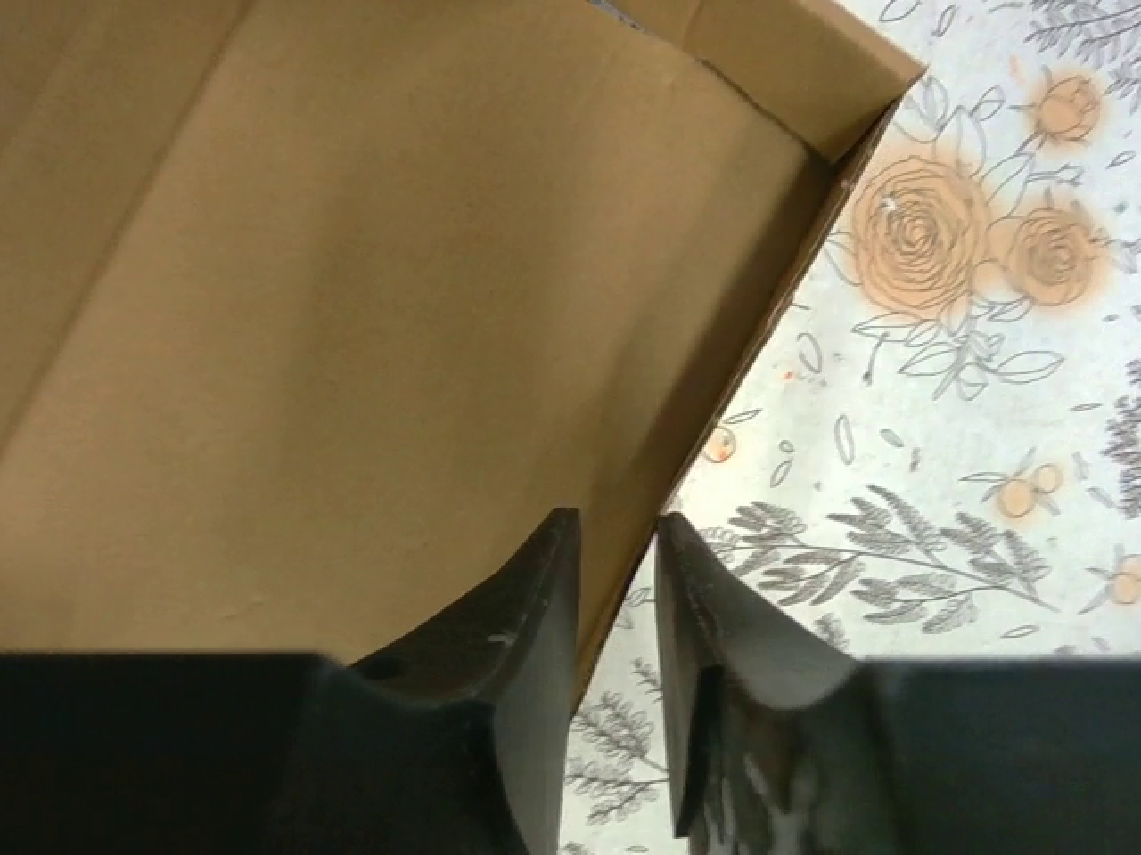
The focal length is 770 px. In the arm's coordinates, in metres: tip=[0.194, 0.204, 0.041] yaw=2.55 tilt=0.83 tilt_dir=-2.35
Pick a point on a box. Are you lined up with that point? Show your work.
Box: at (332, 266)
Going straight down, the gripper lands at: (587, 504)
Offset right in the image ≈ -0.058 m
Offset up in the image ≈ 0.055 m
Image right, in the arm's axes = (cos(yaw), sin(yaw)) = (cos(2.55), sin(2.55)) = (-0.830, 0.558)
Image up, in the arm's axes = (-sin(yaw), cos(yaw)) = (-0.558, -0.830)
Move = offset right × image right + offset up × image up = -0.058 × (-0.830, 0.558) + 0.055 × (-0.558, -0.830) = (0.017, -0.078) m
Goal = tip + move = (0.194, 0.204) + (0.017, -0.078) = (0.211, 0.126) m
Length of the move = √(0.017² + (-0.078)²) = 0.080 m
Lined up (within 0.02 m)? 0.080 ≥ 0.02, so no
